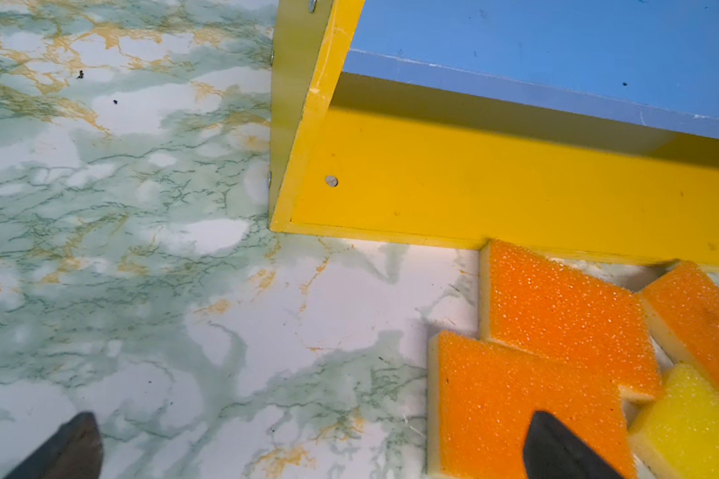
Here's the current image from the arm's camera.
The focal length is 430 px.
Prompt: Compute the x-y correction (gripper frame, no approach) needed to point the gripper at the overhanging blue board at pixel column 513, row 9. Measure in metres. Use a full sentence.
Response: Aligning the claw with the overhanging blue board at pixel column 513, row 9 in the tool frame takes 0.118 m to the right and 0.062 m up.

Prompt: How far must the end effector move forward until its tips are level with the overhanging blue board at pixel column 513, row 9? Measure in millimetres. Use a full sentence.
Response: The forward distance from the fingertips along the approach axis to the overhanging blue board at pixel column 513, row 9 is 200 mm.

